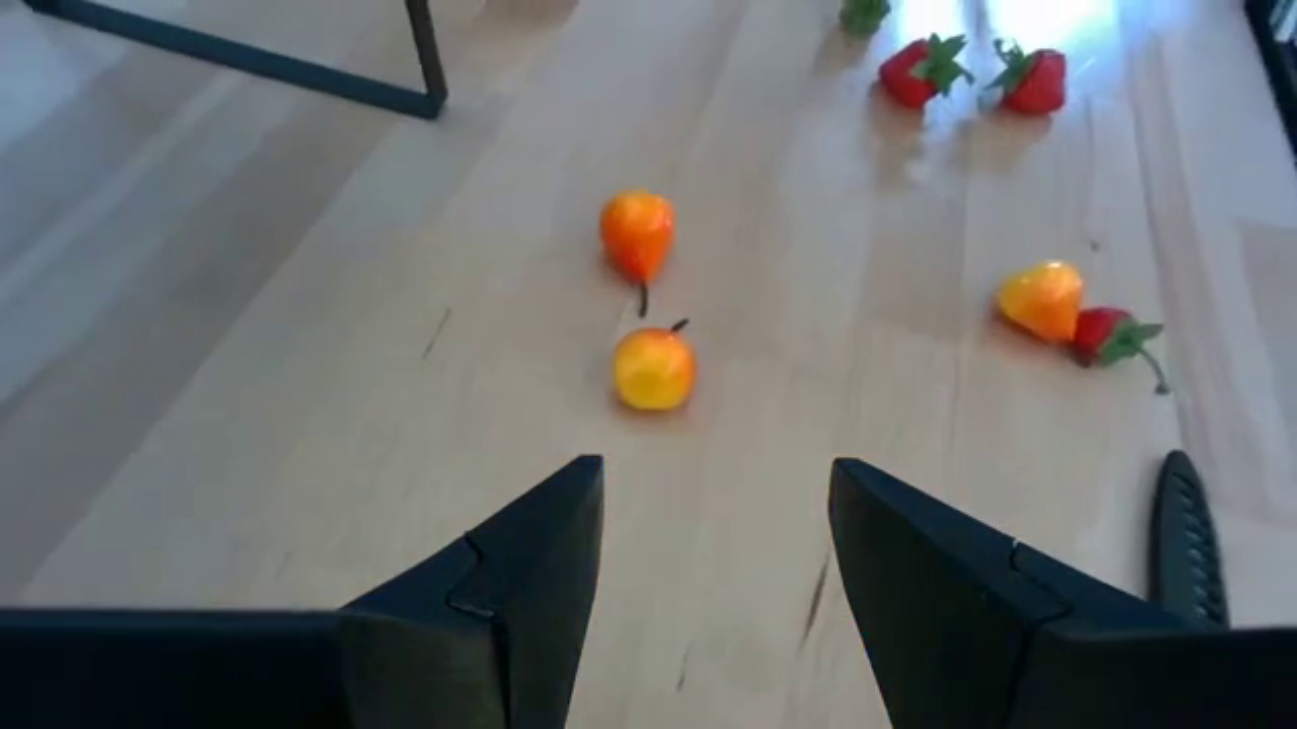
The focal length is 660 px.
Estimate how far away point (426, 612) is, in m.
0.06
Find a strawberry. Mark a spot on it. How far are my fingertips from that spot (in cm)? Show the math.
Where the fingertips would meet: pixel (714, 486), depth ≈ 11.0 cm
Strawberry: pixel (921, 71), depth ≈ 34.2 cm
Forward = object depth - fingertip depth = 34.2 - 11.0 = 23.2 cm
Right of the fingertips ≈ 13.0 cm
Down from the fingertips ≈ -17.7 cm
Distance = √(forward² + right² + down²) = √(23.2² + 13.0² + (-17.7)²) = 31.9 cm
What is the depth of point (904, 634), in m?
0.08
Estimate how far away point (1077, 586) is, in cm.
6.4
